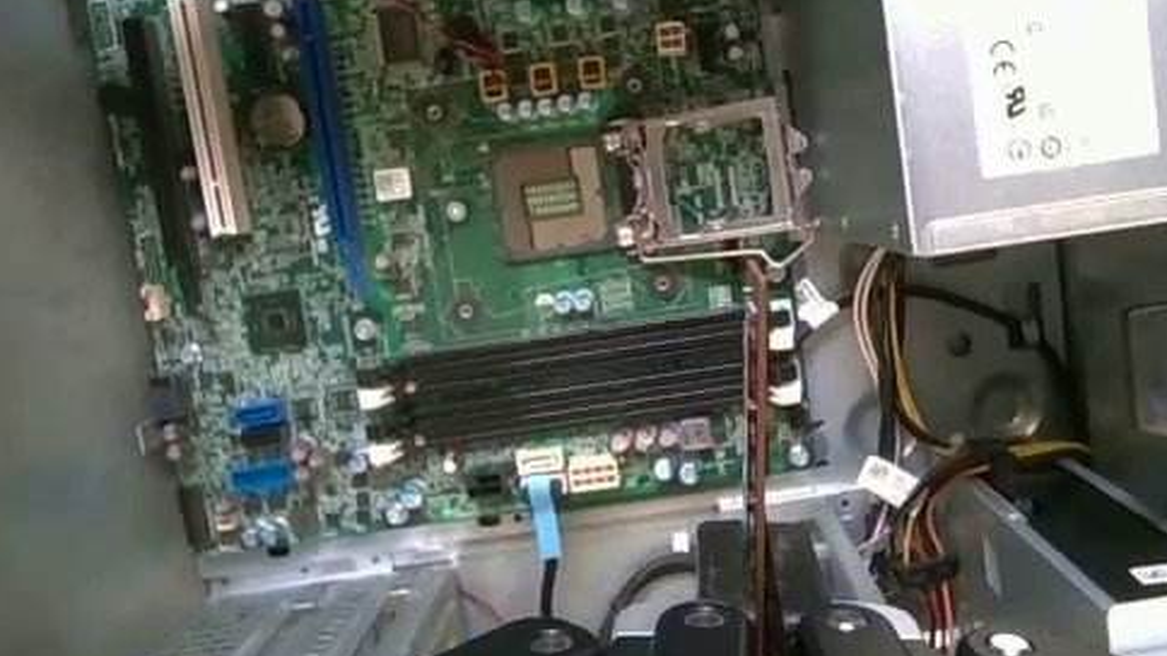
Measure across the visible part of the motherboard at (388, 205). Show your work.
True span ≈ 24.9 cm
Edges: (133, 239), (800, 151)
Span in the image = sqrt((800 - 133)^2 + (239 - 151)^2) = 673 px
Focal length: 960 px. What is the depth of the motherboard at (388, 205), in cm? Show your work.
Depth = focal length * true span / span in the image = 960 * 24.9 / 673 = 35.5 cm
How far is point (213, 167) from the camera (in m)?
0.338
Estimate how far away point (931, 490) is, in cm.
34.1
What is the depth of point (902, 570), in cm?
35.1
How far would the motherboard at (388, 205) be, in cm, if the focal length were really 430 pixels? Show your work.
Depth = focal length * true span / span in the image = 430 * 24.9 / 673 = 15.9 cm
